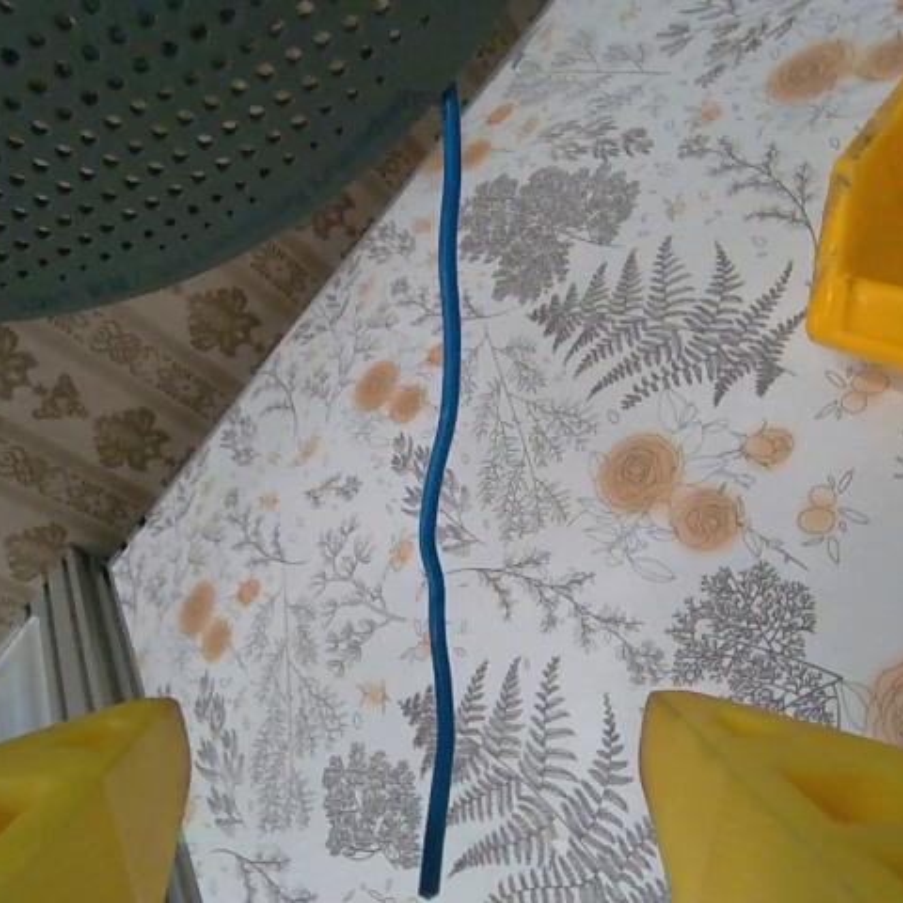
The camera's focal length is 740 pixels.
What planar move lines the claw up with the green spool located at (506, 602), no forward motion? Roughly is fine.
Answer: Not in frame.
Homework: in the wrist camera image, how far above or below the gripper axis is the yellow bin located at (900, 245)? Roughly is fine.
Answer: 1 inch up.
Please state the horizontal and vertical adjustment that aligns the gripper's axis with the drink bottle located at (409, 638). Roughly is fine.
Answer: Not in view.
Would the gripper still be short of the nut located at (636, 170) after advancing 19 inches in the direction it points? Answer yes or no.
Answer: No nut in this image.
